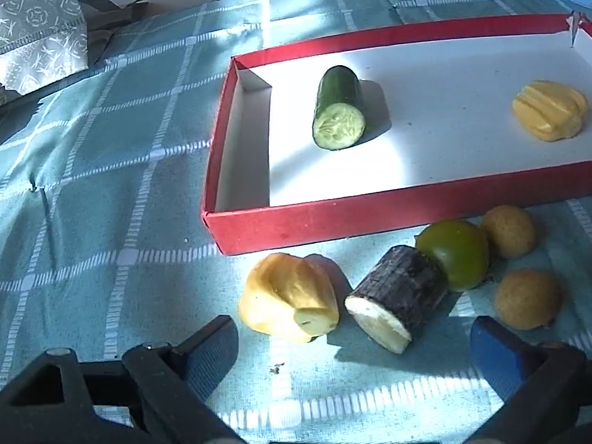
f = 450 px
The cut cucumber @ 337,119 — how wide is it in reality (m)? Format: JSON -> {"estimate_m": 0.029}
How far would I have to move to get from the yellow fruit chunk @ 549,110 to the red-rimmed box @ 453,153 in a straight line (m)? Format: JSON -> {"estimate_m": 0.074}
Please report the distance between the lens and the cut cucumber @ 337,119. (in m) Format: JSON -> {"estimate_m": 0.274}
